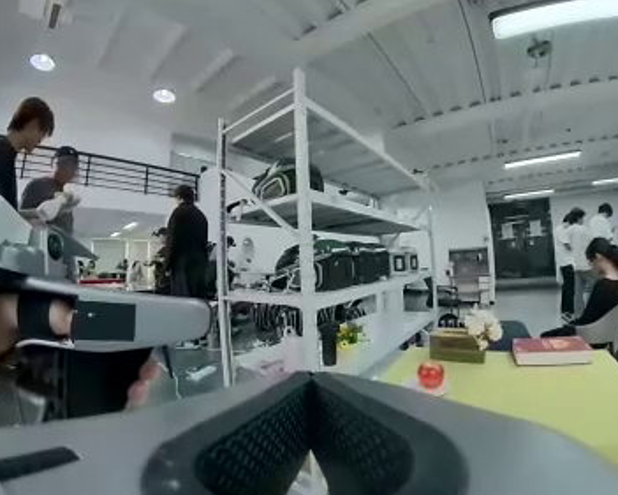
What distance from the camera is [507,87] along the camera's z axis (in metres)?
2.244

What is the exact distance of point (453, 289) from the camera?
411.1 cm

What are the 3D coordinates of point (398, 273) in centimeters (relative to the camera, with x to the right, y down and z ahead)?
(71.8, 21.2, 205.7)

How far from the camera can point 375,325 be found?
2.156m

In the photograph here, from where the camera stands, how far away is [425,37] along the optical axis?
1765mm

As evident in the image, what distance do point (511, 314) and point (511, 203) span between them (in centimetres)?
253.4

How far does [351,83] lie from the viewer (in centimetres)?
246.0

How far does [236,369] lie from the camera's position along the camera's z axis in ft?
4.345

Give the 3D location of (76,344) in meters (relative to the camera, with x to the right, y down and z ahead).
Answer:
(-0.113, 0.048, 0.101)

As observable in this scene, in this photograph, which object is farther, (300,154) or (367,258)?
(367,258)

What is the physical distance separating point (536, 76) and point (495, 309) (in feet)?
14.033

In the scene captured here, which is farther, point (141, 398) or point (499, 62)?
point (499, 62)

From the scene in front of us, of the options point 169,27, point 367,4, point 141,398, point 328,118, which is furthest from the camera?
point 169,27

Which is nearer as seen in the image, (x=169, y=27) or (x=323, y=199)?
(x=323, y=199)

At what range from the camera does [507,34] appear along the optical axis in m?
1.188

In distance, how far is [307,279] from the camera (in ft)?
3.218

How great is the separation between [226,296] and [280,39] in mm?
1971

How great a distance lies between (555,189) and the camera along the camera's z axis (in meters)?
4.335

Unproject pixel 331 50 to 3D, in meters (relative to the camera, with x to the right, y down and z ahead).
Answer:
(0.171, -1.478, 1.716)

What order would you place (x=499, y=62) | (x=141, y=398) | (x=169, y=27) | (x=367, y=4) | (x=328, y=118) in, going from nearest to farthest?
(x=141, y=398), (x=328, y=118), (x=367, y=4), (x=499, y=62), (x=169, y=27)

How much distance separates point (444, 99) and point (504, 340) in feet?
9.117

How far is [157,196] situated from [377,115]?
239.05 inches

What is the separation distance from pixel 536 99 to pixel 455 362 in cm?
319.4
